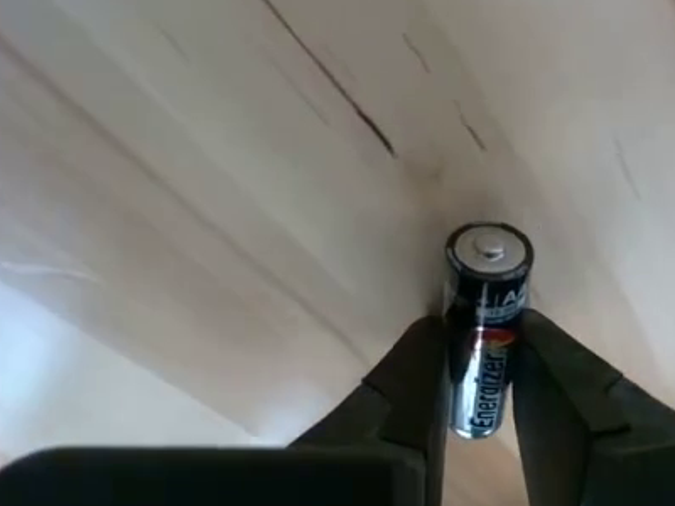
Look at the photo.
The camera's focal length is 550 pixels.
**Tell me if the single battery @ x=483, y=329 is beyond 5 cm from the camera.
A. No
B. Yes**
B

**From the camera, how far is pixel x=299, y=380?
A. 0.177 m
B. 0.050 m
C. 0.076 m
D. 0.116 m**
D

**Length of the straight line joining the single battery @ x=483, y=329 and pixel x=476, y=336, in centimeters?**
0.2 cm

